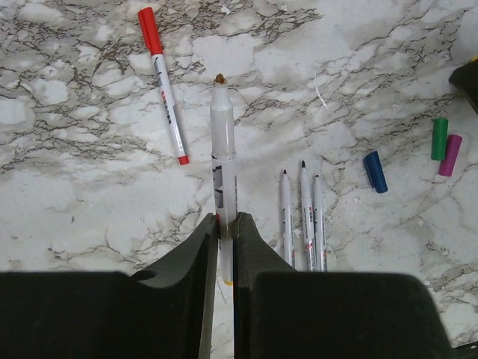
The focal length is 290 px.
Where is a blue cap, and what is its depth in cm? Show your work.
Pixel: (375, 170)
Opposite edges: (369, 154), (380, 193)
Apparent span = √((380 - 369)² + (193 - 154)²) = 41 px
Real span ≈ 4.1 cm
Depth = focal length × real span / apparent span = 290 × 4.1 / 41 = 29.0 cm
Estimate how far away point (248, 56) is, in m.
0.274
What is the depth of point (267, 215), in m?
0.290
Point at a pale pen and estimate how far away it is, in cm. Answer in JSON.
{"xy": [222, 149], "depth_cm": 11.9}
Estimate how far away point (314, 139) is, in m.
0.288
